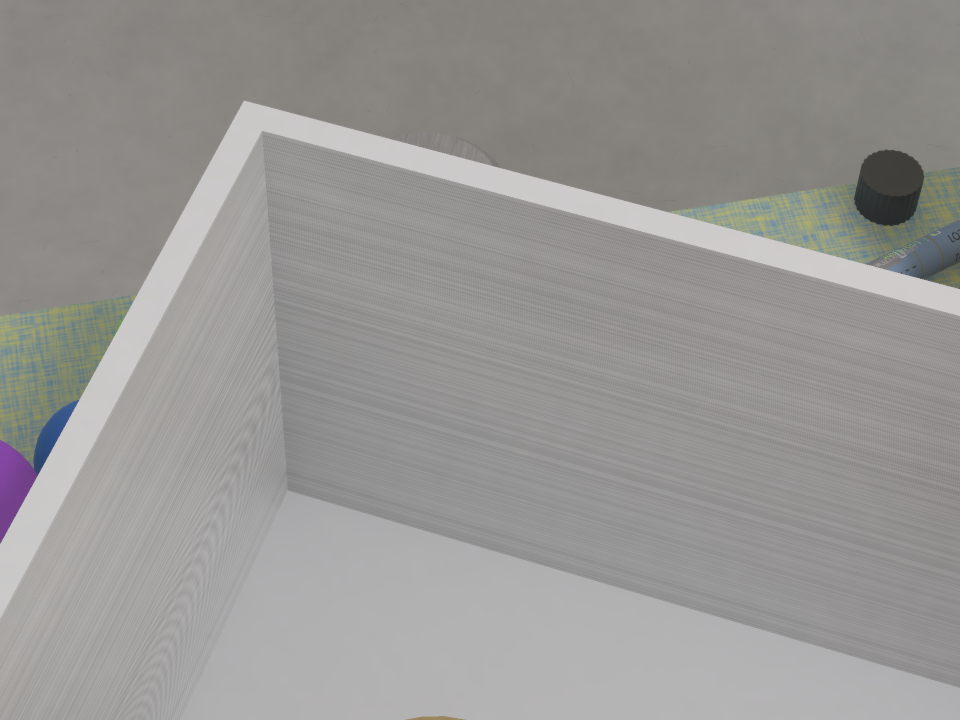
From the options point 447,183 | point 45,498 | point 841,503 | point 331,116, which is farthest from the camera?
point 331,116

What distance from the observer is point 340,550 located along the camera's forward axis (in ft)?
3.129

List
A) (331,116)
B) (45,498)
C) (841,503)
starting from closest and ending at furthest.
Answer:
(45,498) → (841,503) → (331,116)

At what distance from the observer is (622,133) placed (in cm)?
206.6

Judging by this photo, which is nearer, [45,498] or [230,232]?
[45,498]

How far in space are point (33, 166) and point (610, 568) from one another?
1199 mm

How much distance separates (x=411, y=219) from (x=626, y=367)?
0.311 feet

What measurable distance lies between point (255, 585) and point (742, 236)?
277mm

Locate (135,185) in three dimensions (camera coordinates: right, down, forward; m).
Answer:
(-0.296, -0.150, 2.015)

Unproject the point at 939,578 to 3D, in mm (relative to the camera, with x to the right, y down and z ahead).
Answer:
(171, 81, 870)

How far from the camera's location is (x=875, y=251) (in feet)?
3.486

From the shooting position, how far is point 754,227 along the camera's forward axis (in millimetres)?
1070

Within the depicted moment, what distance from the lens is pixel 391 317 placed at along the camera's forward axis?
0.857 m

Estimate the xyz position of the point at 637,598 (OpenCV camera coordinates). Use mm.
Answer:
(63, 96, 943)

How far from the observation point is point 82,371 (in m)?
1.010

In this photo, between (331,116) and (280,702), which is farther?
(331,116)

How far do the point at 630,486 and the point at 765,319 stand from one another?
12.4 centimetres

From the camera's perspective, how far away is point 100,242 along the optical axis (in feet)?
6.478

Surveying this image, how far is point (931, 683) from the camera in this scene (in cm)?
92.3

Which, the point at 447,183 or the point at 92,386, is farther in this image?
the point at 447,183

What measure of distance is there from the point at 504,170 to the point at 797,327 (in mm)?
112

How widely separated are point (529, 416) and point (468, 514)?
80 mm

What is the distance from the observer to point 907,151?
2061mm
